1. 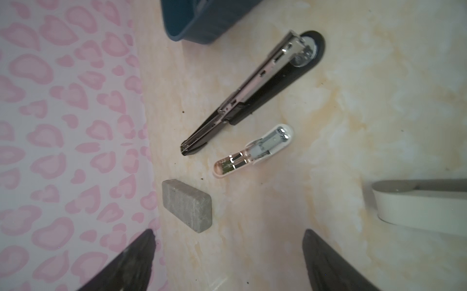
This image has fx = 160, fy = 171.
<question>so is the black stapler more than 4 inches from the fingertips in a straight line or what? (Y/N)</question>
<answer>Y</answer>
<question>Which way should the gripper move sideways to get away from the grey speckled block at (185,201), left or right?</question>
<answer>right</answer>
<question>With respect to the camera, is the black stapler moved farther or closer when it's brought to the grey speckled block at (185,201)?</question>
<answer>farther</answer>
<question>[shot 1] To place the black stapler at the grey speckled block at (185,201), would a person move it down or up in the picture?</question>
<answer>down</answer>
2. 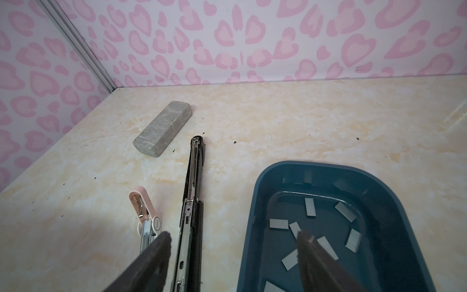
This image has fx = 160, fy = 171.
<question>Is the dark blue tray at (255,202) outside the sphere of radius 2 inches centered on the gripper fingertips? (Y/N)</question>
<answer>Y</answer>
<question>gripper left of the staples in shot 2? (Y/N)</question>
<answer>Y</answer>
